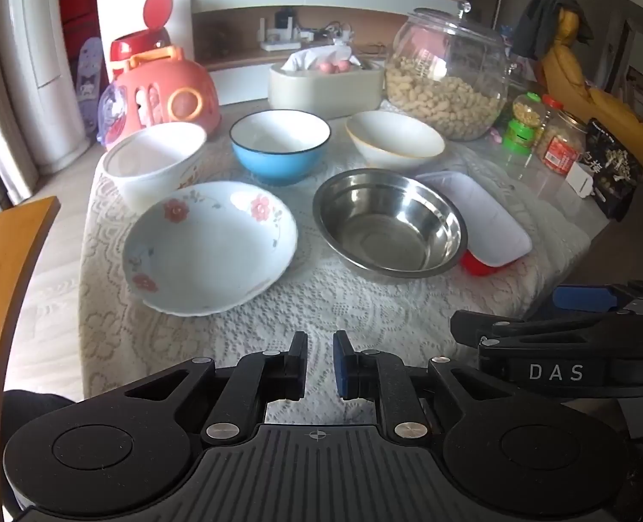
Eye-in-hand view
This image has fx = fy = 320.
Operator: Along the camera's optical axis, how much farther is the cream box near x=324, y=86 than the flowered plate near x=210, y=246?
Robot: 17.0 centimeters
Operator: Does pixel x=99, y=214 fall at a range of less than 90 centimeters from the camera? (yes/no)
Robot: Yes
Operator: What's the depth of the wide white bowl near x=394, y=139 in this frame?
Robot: 50.2 centimeters
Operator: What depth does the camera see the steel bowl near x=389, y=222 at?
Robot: 39.3 centimeters
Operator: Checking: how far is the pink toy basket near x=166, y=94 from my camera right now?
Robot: 39.9 centimeters
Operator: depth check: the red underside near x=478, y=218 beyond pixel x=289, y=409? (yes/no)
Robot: Yes
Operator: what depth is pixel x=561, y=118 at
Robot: 53.9 centimeters
